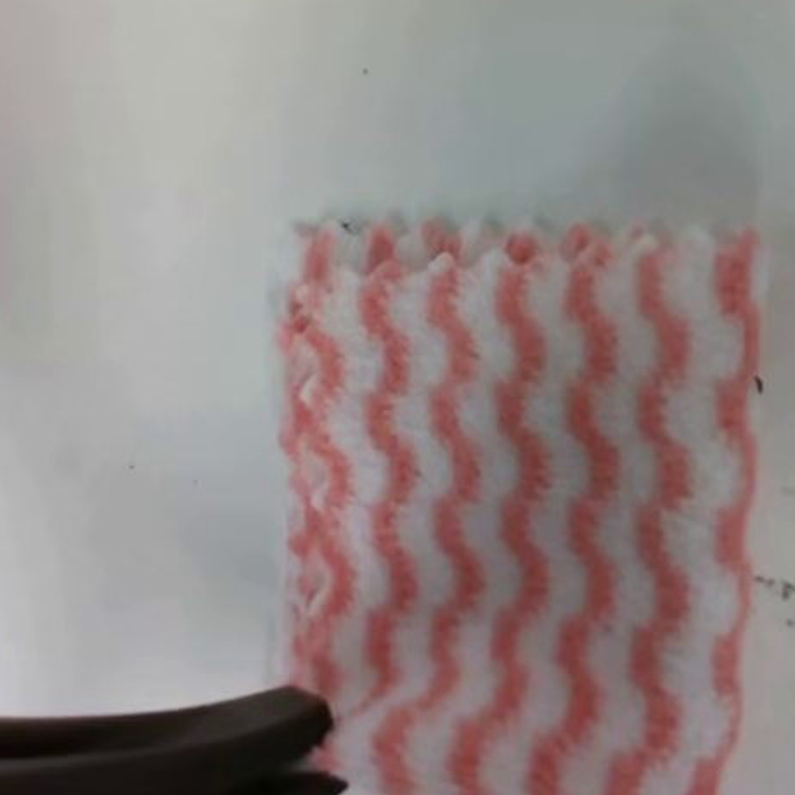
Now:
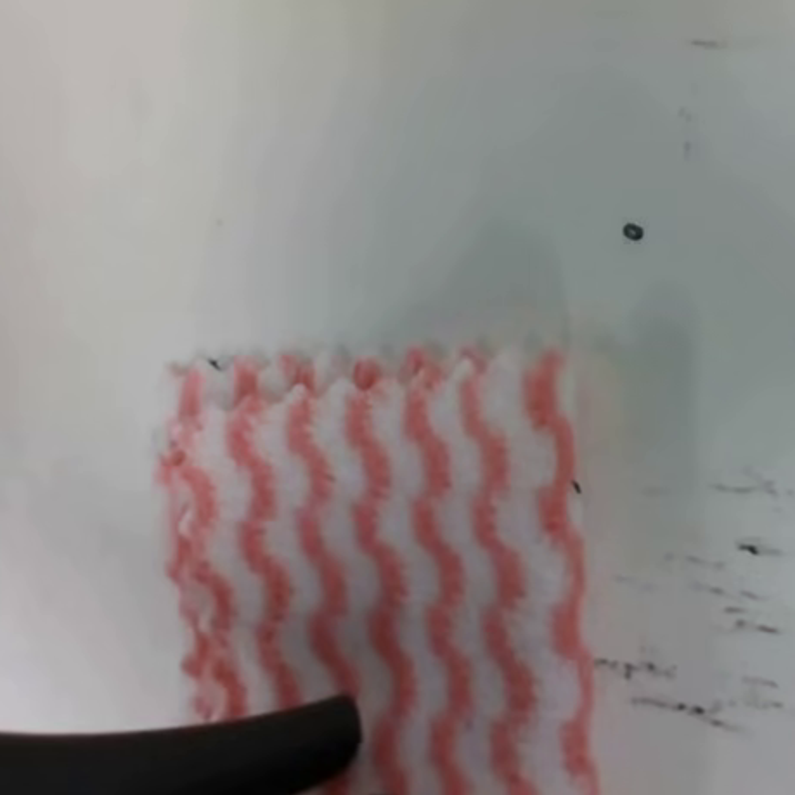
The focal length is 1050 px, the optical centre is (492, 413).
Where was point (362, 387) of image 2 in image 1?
[518, 260]
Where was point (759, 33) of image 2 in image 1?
out of view
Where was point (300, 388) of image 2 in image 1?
[446, 257]
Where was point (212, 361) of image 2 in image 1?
[343, 223]
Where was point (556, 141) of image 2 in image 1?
[773, 6]
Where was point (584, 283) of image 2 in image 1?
[787, 166]
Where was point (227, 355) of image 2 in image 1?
[362, 219]
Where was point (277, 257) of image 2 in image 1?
[435, 115]
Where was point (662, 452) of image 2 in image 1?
out of view
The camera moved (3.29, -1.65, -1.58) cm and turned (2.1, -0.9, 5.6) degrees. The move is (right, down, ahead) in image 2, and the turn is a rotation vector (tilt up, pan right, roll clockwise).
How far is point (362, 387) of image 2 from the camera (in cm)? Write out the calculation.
In image 1: (518, 260)
Lens distortion: small
With the camera's turn undone = (518, 260) rotated by (-2.1, 0.9, -5.6) degrees = (521, 296)
Shift in x = 521 - 362 = 159 px
Pixels from centre = 521 - 492 = 29 px
Depth = (focal length · move right - pixels from centre · move ahead) / shift = (1050 · 3.29 - 29 · (-1.58)) / 159 = (3454.5 - (-45.82)) / 159 = 3500.32 / 159 = 22.0 cm
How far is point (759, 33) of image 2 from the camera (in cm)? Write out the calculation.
In image 1: out of view, so can't triangulate
Depth by eye ≈ 18.9 cm
